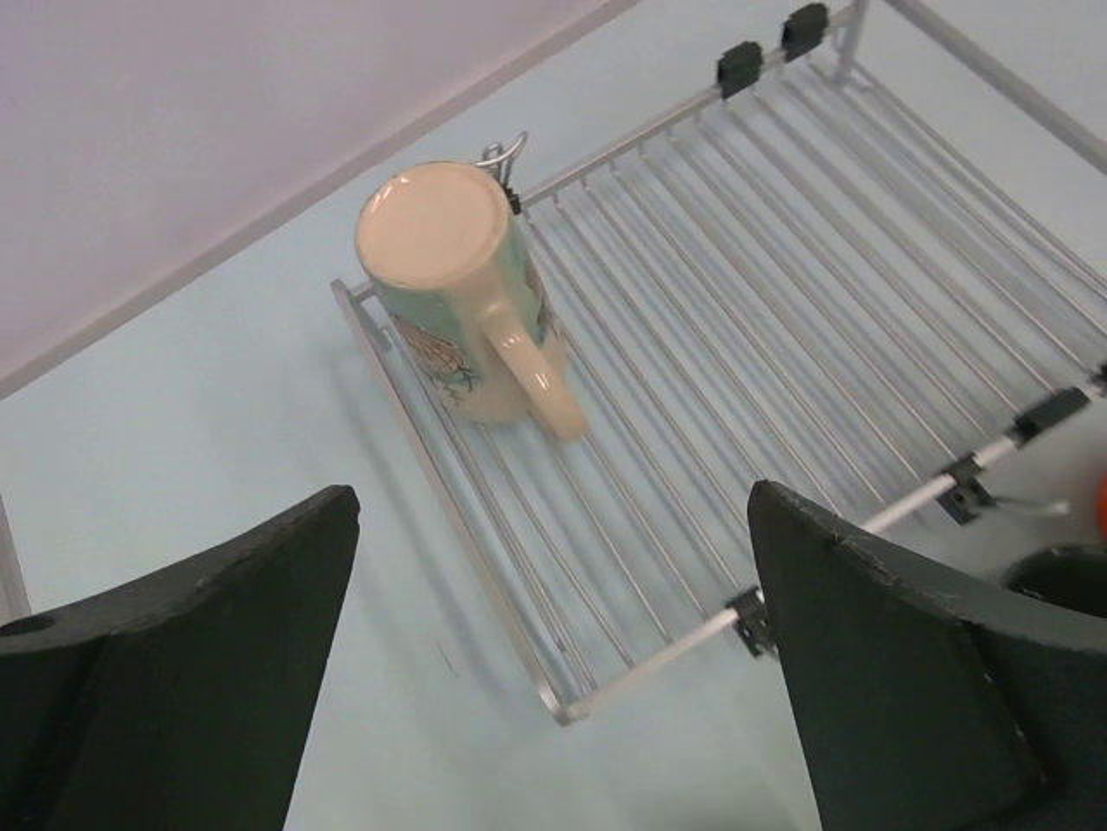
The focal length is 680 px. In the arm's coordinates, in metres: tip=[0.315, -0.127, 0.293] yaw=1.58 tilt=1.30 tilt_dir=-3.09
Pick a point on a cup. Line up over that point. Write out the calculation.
Cup: pixel (447, 264)
Where the gripper would land: (639, 634)
Error right in the picture: about -0.066 m
Error up in the picture: about 0.144 m
Picture right, in the arm's axes = (cos(yaw), sin(yaw)) = (cos(1.58), sin(1.58)) = (-0.009, 1.000)
Picture up, in the arm's axes = (-sin(yaw), cos(yaw)) = (-1.000, -0.009)
Move = error right * picture right + error up * picture up = -0.066 * (-0.009, 1.000) + 0.144 * (-1.000, -0.009) = (-0.143, -0.067) m
Target = tip + move = (0.315, -0.127) + (-0.143, -0.067) = (0.172, -0.194) m
Distance to move = sqrt((-0.143)^2 + (-0.067)^2) = 0.158 m
Lined up before moving (within 0.02 m)? 0.158 >= 0.02, so no
